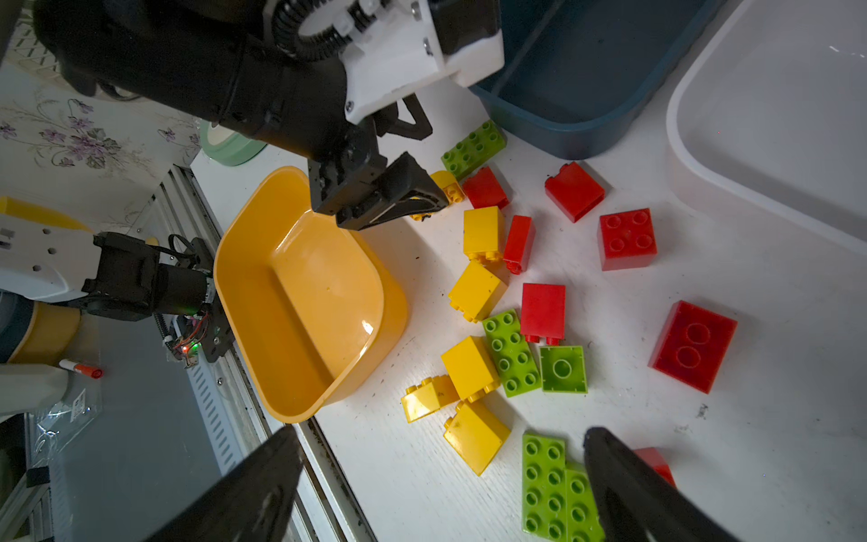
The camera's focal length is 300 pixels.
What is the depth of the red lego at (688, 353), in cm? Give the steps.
Real size ~ 4.8 cm
Edge pixels: (678, 379), (707, 309)
Apparent size = sqrt((707 - 678)**2 + (379 - 309)**2) = 76 px
Distance = focal length * real size / apparent size = 300 * 4.8 / 76 = 18.9 cm
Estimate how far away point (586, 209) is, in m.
0.259
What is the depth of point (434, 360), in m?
0.294
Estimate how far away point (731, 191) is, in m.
0.181
